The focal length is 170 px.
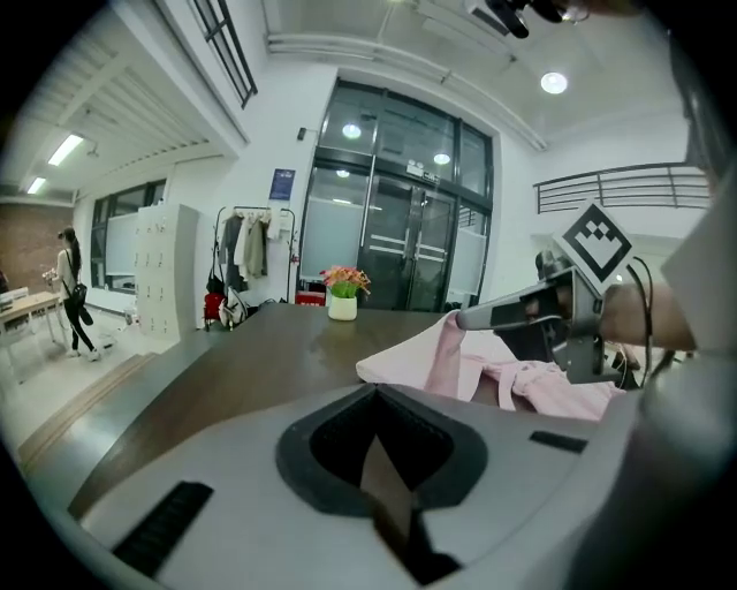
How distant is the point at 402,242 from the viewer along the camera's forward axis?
2.804m

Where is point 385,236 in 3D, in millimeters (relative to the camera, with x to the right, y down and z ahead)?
(211, -981, 2728)

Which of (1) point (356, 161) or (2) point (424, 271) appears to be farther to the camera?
(2) point (424, 271)

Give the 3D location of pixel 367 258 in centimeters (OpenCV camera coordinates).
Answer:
(-6.8, -61.8, 274.1)

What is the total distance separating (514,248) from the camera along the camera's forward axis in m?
3.023

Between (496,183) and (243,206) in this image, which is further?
(496,183)

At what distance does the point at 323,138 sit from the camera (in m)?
2.227

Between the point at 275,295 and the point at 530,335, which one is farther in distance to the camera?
the point at 275,295

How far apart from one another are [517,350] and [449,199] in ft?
11.428

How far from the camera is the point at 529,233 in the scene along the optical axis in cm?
306.0

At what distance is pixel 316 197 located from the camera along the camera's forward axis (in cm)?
241.5

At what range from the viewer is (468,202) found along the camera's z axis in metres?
2.907

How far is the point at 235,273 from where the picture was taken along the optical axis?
1.783 meters

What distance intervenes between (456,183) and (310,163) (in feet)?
8.443

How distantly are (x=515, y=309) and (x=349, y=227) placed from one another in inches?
108.68

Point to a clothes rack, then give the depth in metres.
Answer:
(249, 259), 1.650 metres

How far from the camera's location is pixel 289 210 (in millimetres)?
1903

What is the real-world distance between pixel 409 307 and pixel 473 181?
3.005 meters
